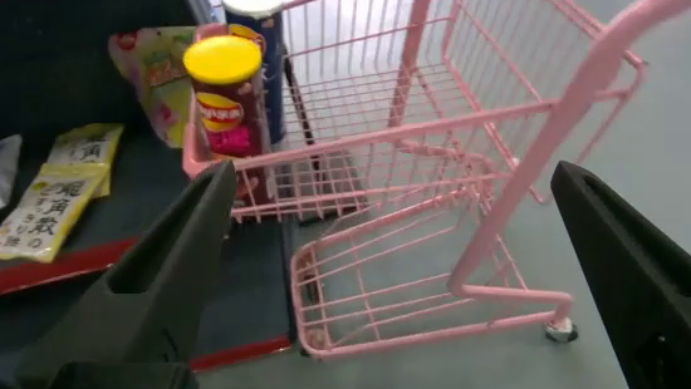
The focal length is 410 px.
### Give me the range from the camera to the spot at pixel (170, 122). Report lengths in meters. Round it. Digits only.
0.73

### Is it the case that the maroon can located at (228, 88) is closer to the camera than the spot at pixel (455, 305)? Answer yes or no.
Yes.

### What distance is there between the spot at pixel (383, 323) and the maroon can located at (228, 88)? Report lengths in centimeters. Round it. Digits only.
81

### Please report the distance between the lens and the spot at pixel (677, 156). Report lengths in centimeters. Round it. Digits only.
133

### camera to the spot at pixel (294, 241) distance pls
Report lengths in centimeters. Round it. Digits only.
119

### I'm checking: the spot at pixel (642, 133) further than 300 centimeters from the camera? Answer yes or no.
No.

